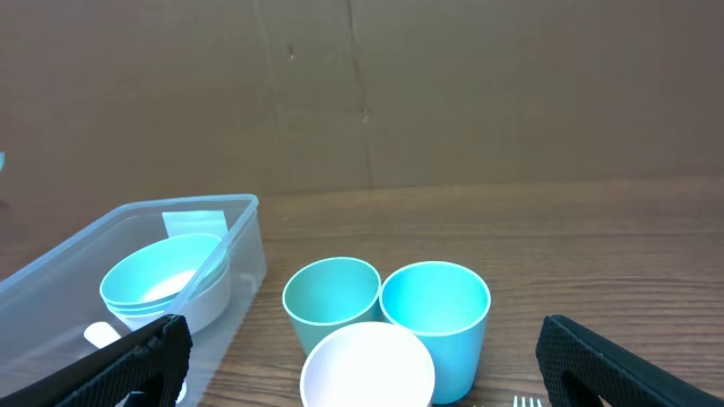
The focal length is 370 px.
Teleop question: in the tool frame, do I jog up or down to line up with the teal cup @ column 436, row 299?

down

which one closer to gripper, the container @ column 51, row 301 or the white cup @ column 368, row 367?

the white cup

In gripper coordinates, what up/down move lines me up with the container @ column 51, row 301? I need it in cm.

16.1 centimetres down

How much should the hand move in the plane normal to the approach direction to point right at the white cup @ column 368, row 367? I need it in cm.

0.5 centimetres right and 10.7 centimetres down

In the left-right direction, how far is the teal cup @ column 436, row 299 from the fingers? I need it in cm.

6.1 centimetres right

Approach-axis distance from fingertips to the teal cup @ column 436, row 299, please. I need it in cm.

~16.4 centimetres

